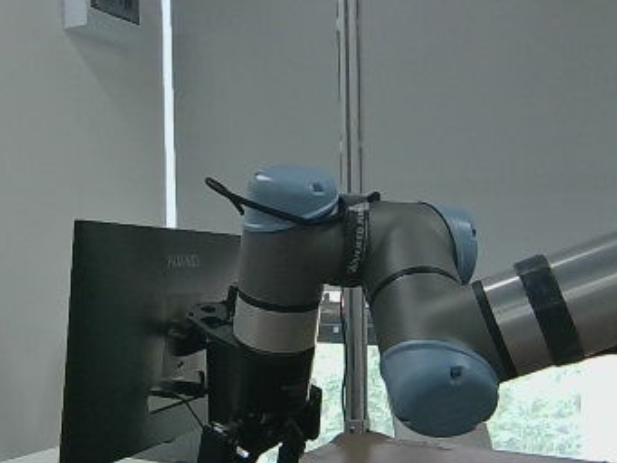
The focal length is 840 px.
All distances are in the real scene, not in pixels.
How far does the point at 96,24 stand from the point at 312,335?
88.63 inches

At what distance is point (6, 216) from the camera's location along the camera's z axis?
235.6 cm

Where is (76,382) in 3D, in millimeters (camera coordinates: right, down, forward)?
(-282, 185, 1002)

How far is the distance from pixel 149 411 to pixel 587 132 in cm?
177.8

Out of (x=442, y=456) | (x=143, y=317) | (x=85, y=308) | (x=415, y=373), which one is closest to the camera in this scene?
(x=415, y=373)

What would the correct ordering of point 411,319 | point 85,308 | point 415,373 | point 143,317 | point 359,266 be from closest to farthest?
point 415,373 → point 411,319 → point 359,266 → point 85,308 → point 143,317

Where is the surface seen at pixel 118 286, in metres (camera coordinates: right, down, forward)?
(-0.250, 0.073, 1.088)

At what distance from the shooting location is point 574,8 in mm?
2538

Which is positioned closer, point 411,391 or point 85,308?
point 411,391

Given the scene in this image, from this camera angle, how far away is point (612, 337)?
1.788 ft

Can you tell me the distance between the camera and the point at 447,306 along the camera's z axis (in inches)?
22.33

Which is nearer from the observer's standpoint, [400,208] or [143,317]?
[400,208]

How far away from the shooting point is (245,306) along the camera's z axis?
27.36 inches

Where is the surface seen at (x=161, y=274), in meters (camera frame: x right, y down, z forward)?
(-0.212, 0.062, 1.202)

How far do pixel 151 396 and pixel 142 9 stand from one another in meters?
2.11

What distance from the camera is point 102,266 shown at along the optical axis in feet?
3.45

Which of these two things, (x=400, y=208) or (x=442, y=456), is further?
(x=442, y=456)

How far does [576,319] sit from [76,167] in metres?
2.30

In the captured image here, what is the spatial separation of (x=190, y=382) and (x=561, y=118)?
1662 mm

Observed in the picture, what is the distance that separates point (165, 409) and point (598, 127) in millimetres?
1749

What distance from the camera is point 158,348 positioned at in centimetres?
118.9

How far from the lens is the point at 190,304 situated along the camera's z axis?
129.1 cm

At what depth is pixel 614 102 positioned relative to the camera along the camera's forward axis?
8.174 ft
